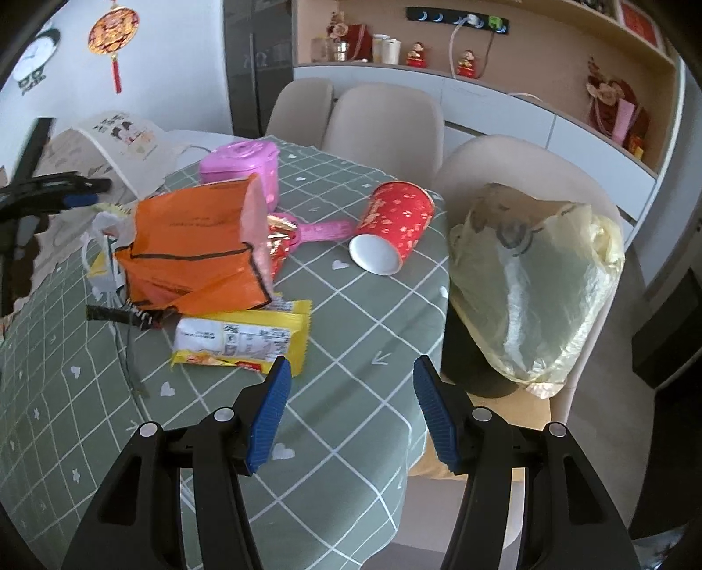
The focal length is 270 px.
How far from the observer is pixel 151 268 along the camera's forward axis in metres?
0.169

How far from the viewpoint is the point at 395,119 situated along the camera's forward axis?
0.767 metres

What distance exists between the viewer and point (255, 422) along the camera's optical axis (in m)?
0.074

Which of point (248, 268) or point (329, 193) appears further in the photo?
point (329, 193)

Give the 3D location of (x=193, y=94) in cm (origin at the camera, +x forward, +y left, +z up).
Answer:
(130.6, 114.3, 145.0)

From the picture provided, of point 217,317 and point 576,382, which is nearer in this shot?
point 217,317

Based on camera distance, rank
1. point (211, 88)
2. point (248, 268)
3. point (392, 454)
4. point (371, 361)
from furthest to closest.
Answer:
point (211, 88) > point (371, 361) > point (248, 268) > point (392, 454)

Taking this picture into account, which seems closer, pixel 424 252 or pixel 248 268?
pixel 248 268

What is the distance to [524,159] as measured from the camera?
32.7 cm

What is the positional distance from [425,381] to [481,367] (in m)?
0.286

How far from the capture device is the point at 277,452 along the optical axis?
0.152 meters

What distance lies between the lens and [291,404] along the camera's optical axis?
0.578 ft

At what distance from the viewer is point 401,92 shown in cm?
71.9

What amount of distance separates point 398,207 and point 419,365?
0.172 meters

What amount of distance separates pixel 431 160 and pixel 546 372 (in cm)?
77.0

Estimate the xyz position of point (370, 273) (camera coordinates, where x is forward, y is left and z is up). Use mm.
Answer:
(262, -18, 21)

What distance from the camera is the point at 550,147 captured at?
610 mm

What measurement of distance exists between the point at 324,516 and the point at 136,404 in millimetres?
169

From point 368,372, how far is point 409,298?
0.082 metres

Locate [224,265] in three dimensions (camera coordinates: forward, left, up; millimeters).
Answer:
(179, 91, 21)

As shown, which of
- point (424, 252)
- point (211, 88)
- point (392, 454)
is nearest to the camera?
point (392, 454)

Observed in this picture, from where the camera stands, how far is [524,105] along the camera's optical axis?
1.913 ft

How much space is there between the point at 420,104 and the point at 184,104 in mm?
1709
